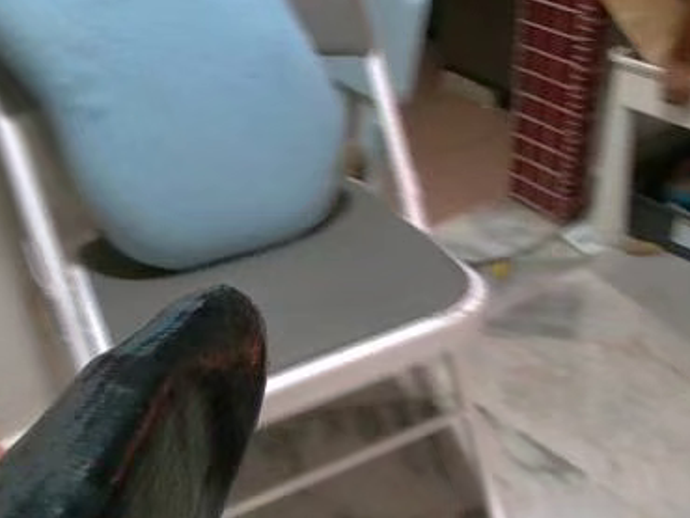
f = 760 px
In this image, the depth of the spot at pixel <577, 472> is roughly 1086 mm.
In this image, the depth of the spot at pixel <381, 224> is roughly 919 mm.
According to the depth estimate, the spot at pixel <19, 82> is 827 mm from the camera.
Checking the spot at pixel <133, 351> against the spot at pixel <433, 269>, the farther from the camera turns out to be the spot at pixel <433, 269>.
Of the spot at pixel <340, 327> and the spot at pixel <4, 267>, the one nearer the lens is the spot at pixel <340, 327>.
